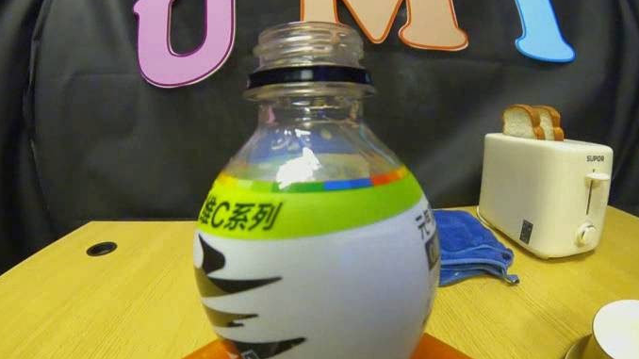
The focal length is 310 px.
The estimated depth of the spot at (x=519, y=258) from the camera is 345 millimetres.
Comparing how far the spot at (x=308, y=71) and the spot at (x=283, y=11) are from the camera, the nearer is the spot at (x=308, y=71).
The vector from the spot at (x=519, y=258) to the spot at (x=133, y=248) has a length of 613 millimetres.
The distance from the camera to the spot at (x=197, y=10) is 567 millimetres.
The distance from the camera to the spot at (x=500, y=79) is 572 millimetres.
